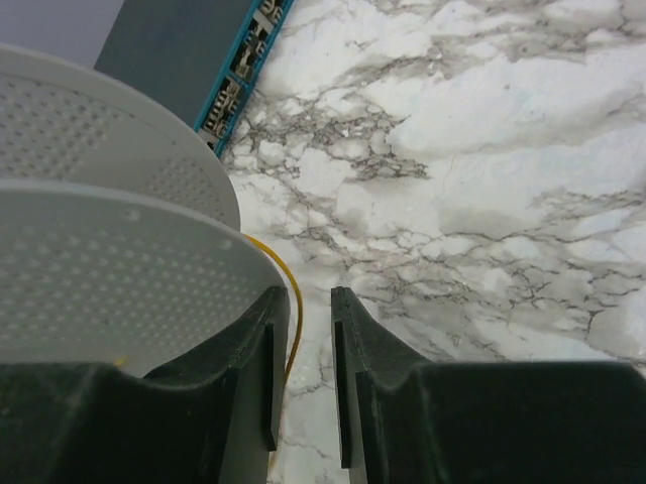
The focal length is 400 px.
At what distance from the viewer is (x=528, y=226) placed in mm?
251

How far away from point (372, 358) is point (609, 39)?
0.288 m

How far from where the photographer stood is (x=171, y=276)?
0.119 metres

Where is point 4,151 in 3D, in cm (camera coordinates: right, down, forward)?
(-10.5, -3.0, 12.8)

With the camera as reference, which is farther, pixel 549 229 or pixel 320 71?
pixel 320 71

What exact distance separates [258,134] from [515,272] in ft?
0.912

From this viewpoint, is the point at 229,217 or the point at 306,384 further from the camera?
the point at 306,384

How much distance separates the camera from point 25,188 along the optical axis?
0.081 m

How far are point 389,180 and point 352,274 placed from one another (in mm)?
79

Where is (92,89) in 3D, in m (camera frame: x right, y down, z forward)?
(-0.077, -0.051, 0.130)

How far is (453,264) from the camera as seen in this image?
0.271 meters

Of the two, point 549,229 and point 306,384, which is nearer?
point 549,229

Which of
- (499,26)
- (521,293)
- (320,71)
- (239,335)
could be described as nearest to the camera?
(239,335)

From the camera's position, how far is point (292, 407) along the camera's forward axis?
0.311 meters

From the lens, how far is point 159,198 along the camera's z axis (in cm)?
16.8

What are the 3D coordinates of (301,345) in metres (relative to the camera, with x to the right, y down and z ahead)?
(-0.020, 0.082, 0.320)

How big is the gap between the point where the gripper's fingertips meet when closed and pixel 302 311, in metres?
0.182

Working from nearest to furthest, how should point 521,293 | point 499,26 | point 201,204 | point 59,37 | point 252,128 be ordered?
point 201,204 < point 521,293 < point 499,26 < point 252,128 < point 59,37

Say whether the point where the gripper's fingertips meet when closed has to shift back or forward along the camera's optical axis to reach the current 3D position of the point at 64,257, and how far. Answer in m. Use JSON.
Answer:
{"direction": "back", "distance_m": 0.052}

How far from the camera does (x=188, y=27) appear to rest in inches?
17.58

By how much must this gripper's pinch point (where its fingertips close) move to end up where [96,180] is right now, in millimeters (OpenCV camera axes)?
(-81, -44, 0)

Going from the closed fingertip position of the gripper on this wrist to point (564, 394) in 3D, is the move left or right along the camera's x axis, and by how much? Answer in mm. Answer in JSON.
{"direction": "right", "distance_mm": 26}

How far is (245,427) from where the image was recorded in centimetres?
7.7

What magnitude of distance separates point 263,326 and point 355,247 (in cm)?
21.7

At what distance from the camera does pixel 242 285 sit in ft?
0.457

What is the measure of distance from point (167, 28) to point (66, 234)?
0.477 m

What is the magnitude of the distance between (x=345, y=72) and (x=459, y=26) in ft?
0.339
